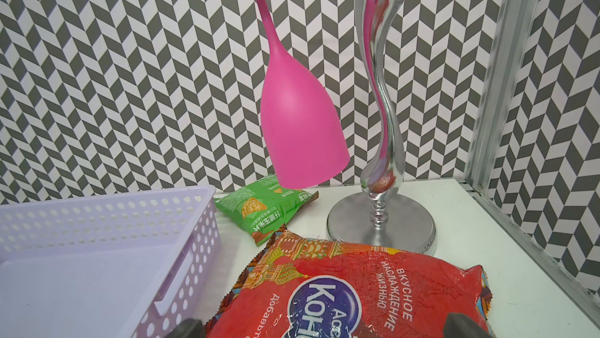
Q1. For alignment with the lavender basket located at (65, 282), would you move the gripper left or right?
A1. left

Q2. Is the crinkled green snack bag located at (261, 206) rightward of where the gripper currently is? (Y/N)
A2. N

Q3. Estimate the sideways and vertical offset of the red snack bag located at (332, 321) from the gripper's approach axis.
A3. 1.7 centimetres right, 8.9 centimetres down

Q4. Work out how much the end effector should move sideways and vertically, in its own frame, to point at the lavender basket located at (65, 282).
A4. 30.7 centimetres left, 15.3 centimetres down

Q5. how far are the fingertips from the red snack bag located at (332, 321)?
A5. 11.2 centimetres

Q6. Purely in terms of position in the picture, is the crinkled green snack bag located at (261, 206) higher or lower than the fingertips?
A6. higher

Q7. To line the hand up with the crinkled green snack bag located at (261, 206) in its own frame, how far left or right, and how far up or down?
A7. 7.4 centimetres left, 10.7 centimetres down

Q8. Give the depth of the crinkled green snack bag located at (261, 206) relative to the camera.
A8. 36.9 centimetres

